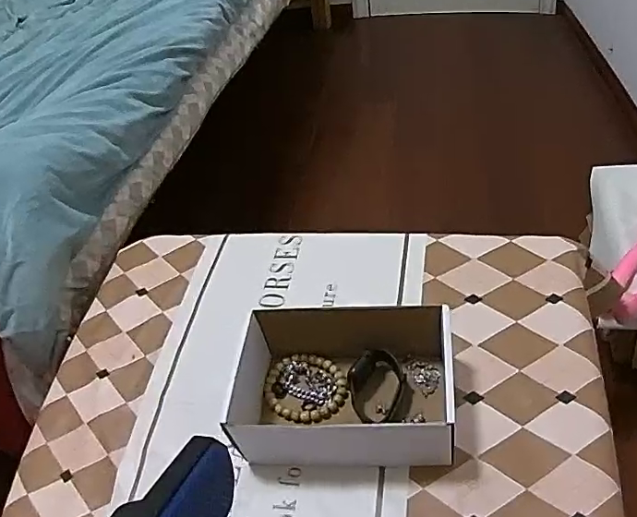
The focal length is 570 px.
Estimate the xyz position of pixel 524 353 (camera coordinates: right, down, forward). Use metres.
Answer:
(0.193, 0.090, 0.508)

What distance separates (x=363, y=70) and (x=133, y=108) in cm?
135.0

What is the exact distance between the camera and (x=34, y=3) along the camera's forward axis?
1.729 m

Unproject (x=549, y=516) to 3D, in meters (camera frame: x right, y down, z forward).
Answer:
(0.172, 0.204, 0.387)

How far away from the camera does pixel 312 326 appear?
0.517m

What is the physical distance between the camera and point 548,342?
510 mm

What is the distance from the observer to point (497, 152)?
153.7 centimetres

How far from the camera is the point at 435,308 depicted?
0.483 metres

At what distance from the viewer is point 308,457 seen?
17.78 inches

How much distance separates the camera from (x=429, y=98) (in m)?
1.819

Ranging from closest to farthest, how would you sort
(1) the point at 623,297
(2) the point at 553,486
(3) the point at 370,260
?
(2) the point at 553,486 < (3) the point at 370,260 < (1) the point at 623,297

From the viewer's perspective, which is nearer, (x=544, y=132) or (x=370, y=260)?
(x=370, y=260)

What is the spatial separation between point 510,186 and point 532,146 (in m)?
0.220

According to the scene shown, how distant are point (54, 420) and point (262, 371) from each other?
0.245 meters

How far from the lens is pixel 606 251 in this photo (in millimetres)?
944

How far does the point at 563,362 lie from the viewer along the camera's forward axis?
49.0 centimetres

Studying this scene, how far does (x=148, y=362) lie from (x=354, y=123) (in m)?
1.314

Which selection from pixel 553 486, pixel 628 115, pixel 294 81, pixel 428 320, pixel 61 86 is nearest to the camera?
pixel 553 486

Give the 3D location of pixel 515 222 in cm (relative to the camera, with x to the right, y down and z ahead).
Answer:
(47.0, -9.0, 131.1)

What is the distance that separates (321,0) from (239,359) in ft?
7.284

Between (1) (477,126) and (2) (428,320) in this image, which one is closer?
(2) (428,320)

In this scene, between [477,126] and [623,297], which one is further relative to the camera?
[477,126]

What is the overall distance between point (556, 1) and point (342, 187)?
1582mm
